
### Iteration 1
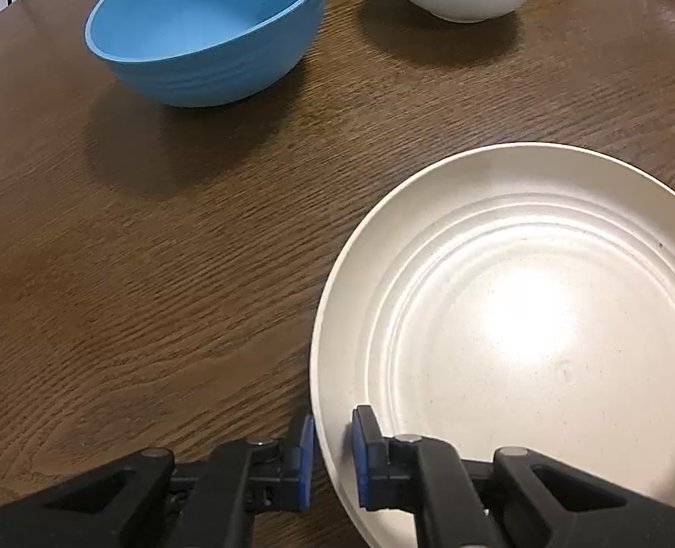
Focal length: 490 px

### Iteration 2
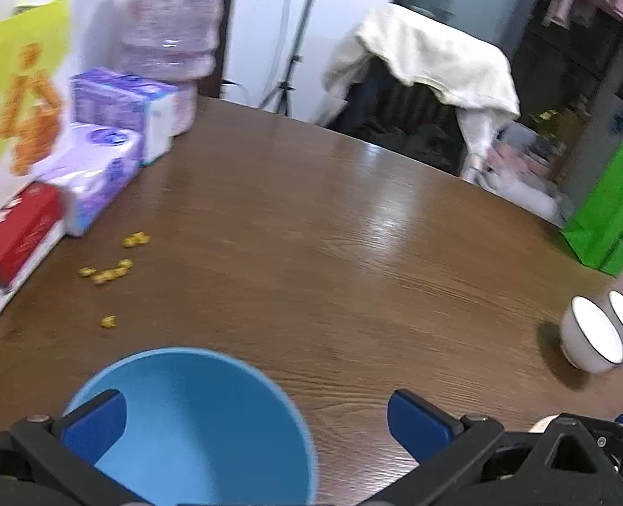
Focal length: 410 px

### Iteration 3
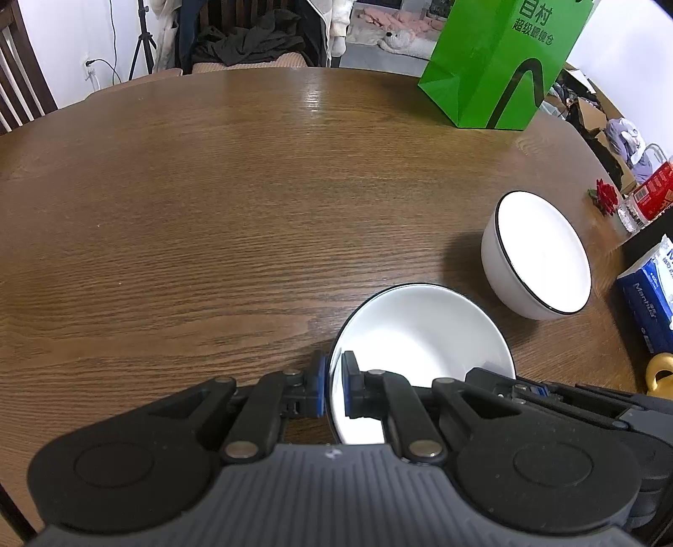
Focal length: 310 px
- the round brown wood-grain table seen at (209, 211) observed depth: 237 mm.
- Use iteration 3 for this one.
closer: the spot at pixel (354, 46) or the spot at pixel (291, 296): The spot at pixel (291, 296).
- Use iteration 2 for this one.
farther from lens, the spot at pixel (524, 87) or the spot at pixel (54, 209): The spot at pixel (524, 87).
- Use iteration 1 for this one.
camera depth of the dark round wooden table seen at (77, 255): 250 mm.
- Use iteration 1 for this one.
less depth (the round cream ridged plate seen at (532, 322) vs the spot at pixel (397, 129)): The round cream ridged plate seen at (532, 322).
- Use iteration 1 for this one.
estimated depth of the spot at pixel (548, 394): 180 mm.
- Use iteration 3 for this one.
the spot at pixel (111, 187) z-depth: 229 mm.
